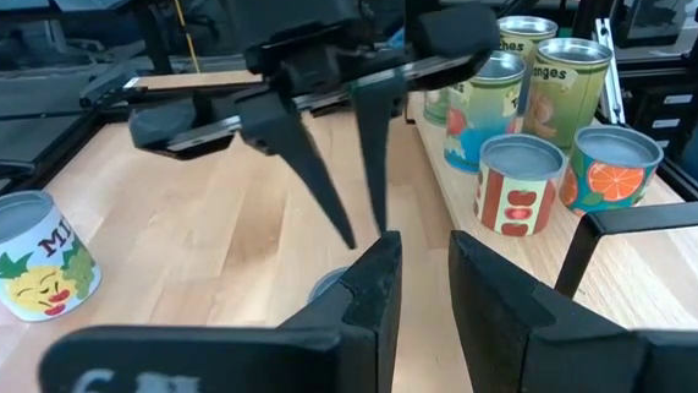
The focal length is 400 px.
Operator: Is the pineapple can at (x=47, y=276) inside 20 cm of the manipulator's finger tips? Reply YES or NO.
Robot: NO.
